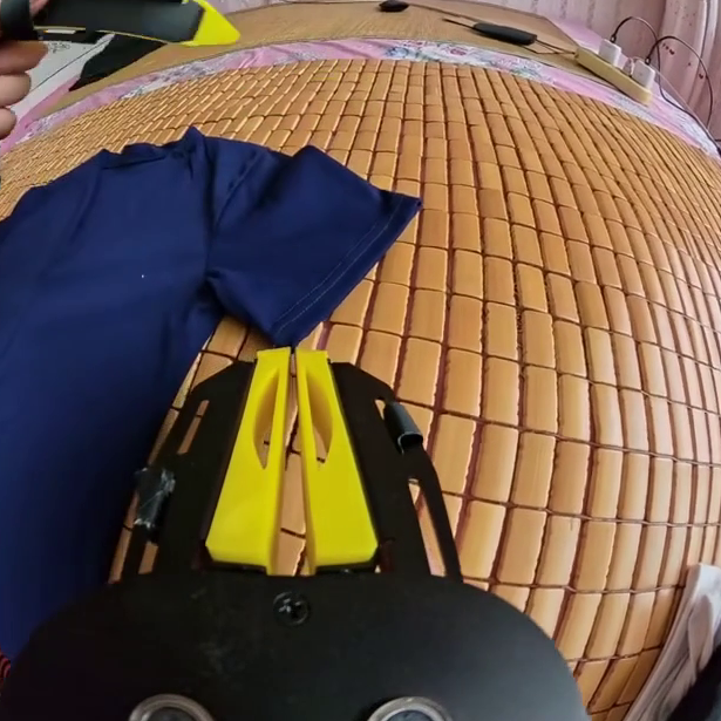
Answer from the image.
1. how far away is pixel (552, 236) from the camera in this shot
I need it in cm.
About 23.3 cm
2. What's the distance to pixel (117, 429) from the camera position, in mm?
About 169 mm
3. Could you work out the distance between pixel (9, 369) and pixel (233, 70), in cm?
About 61.8 cm
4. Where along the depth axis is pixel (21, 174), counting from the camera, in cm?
About 38.0 cm
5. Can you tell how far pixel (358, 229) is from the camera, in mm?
About 231 mm
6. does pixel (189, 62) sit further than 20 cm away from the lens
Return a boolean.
True
